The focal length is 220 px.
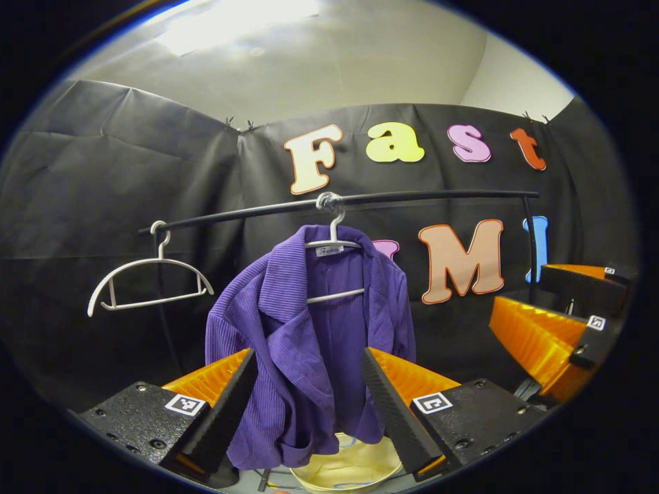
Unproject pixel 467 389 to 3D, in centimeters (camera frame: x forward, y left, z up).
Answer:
(6.1, -6.2, -6.8)

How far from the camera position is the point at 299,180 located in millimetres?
823

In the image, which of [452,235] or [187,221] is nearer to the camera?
[187,221]

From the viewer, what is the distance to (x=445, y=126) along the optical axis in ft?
2.118

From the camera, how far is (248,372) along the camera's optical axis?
0.106m

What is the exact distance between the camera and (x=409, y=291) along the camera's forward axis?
66.2cm

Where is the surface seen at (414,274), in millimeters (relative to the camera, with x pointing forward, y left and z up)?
(658, -274, -98)

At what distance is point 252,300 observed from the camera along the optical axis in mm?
229

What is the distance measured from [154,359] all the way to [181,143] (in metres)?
0.822

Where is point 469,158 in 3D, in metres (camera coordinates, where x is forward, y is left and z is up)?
(0.613, -0.511, 0.359)

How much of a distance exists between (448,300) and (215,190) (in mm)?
952

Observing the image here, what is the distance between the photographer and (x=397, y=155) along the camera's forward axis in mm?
707

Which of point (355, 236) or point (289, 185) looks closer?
point (355, 236)

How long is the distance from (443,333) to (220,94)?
211.8cm

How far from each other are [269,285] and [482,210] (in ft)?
2.303

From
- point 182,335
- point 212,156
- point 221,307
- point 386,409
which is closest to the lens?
point 386,409

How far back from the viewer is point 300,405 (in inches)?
8.80

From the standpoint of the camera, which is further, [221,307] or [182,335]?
[182,335]

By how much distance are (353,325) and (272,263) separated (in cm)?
19.4

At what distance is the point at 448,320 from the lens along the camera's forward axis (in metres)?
0.620

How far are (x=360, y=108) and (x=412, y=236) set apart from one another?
675 millimetres

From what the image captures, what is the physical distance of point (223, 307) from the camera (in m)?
0.216

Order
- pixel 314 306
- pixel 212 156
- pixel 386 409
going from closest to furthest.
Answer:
pixel 386 409 → pixel 314 306 → pixel 212 156
